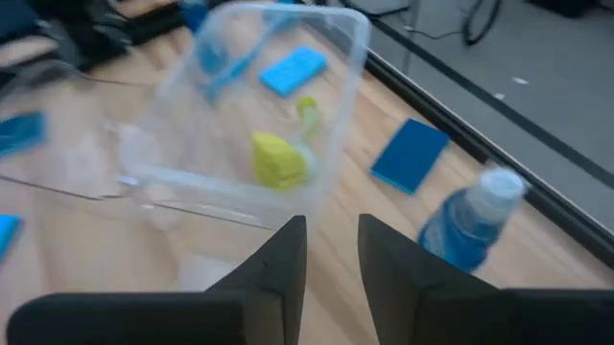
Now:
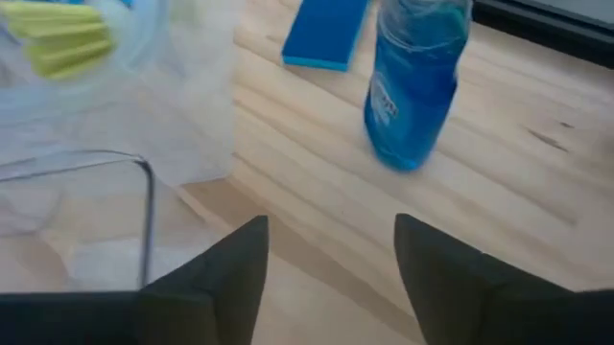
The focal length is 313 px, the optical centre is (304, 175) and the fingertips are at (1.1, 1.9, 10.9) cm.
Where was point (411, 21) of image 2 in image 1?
[470, 222]
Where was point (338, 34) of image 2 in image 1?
[414, 168]
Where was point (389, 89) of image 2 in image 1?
[443, 242]
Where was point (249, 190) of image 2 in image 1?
[325, 266]
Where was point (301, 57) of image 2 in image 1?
[384, 175]
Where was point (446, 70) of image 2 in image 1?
[483, 251]
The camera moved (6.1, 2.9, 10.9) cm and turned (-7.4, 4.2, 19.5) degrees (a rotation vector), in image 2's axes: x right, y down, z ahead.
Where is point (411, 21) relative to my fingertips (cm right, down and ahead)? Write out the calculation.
Match in image 1: (470, 222)
Lens distortion: small
With the camera's turn undone = (470, 222) rotated by (7.4, -4.2, -19.5) degrees = (441, 129)
Parallax in y = 129 - 21 = 108 px
Pixels from centre = 129 - 175 = -46 px
Depth = (focal length × move down - pixels from centre × move ahead) / parallax = (313 × 2.9 - (-46) × 10.9) / 108 = (907.7 - (-501.4)) / 108 = 1409.1 / 108 = 13.0 cm
Right of the camera = (x - centre x) × depth / focal length = (411 - 304) × 13.0 / 313 = 4.4 cm
Down from the camera = (y - centre y) × depth / focal length = (21 - 175) × 13.0 / 313 = -6.4 cm
Offset = (right, down, depth) - fingertips = (4.4, -6.4, 13.0) - (1.1, 1.9, 10.9) = (3.3, -8.3, 2.1) cm
Between the fingers? no
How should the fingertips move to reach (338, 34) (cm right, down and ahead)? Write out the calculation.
Match in image 1: (414, 168)
Lens distortion: small
With the camera's turn undone = (414, 168) rotated by (7.4, -4.2, -19.5) degrees = (376, 96)
Parallax in y = 96 - 34 = 62 px
Pixels from centre = 96 - 175 = -79 px
Depth = (focal length × move down - pixels from centre × move ahead) / parallax = (313 × 2.9 - (-79) × 10.9) / 62 = (907.7 - (-861.1)) / 62 = 1768.8 / 62 = 28.5 cm
Right of the camera = (x - centre x) × depth / focal length = (338 - 304) × 28.5 / 313 = 3.1 cm
Down from the camera = (y - centre y) × depth / focal length = (34 - 175) × 28.5 / 313 = -12.8 cm
Offset = (right, down, depth) - fingertips = (3.1, -12.8, 28.5) - (1.1, 1.9, 10.9) = (2.0, -14.7, 17.6) cm
Between the fingers? no
